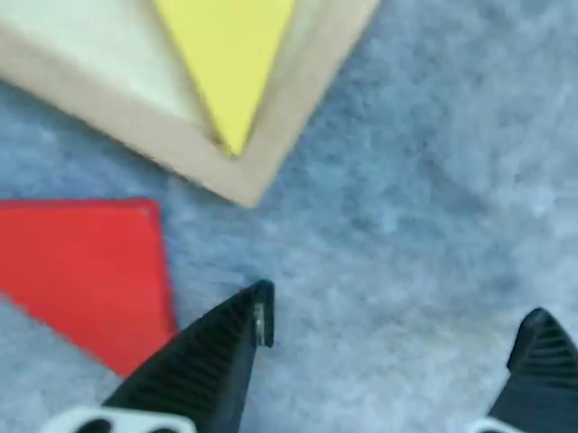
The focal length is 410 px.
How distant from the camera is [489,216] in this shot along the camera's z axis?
106 millimetres

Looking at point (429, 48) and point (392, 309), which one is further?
point (392, 309)

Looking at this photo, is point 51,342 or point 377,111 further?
point 51,342

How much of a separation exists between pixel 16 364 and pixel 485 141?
152 mm

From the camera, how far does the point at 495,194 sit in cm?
10.4

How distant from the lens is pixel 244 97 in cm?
8.8

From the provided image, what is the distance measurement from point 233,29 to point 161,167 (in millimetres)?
40

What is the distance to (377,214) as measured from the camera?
10.6 centimetres

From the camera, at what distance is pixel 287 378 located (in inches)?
5.02

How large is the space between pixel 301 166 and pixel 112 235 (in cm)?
5.1

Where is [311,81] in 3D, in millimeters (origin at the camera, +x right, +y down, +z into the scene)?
(3, -29, 86)

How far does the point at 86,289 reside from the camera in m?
0.111

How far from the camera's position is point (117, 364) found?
0.120 meters

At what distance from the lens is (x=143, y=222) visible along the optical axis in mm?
103

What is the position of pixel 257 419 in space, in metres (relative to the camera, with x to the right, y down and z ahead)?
(-0.014, 0.066, 0.134)

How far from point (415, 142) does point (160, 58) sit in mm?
62

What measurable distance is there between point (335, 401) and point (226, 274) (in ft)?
0.183

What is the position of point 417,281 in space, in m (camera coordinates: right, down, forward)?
(0.033, 0.018, 0.113)

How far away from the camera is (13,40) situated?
8.7 centimetres

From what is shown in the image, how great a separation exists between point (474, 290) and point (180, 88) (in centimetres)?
9.4
